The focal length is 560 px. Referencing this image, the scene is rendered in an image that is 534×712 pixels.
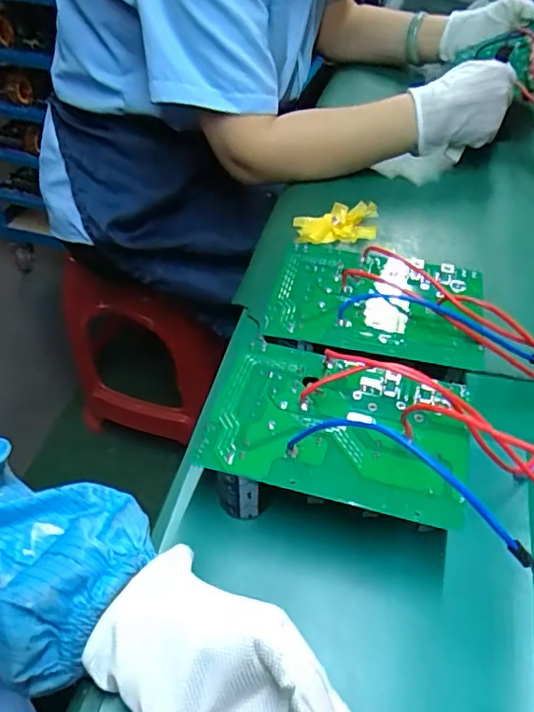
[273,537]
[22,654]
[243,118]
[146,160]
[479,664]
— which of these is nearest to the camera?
[22,654]

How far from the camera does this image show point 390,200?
2.102 feet

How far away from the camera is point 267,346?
396 mm

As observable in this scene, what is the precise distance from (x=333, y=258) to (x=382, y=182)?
0.249 meters

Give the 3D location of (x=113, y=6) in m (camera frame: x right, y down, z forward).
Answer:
(-0.171, -0.390, 0.643)

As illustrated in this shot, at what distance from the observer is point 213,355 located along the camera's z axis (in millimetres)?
985

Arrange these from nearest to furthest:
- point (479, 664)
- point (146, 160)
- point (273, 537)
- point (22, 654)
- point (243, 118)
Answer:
point (22, 654)
point (479, 664)
point (273, 537)
point (243, 118)
point (146, 160)

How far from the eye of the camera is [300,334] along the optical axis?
405mm

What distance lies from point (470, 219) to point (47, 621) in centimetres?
55.5

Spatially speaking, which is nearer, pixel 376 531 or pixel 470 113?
pixel 376 531

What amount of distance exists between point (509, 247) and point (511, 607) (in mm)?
401

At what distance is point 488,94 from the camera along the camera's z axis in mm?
615

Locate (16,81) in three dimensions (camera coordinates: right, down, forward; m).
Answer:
(-0.577, -0.632, 1.331)

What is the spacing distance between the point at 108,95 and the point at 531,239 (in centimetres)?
53.5

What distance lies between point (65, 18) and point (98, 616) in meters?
0.703

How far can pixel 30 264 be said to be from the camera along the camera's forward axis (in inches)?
65.73

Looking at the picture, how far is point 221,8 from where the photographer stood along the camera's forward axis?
1.836 ft

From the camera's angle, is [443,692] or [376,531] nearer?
[443,692]

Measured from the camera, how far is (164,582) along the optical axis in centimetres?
28.3

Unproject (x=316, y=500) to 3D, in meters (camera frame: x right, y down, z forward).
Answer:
(0.032, 0.096, 0.364)

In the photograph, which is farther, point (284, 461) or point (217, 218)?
point (217, 218)

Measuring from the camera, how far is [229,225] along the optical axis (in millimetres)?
777

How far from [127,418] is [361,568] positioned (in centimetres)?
90.5
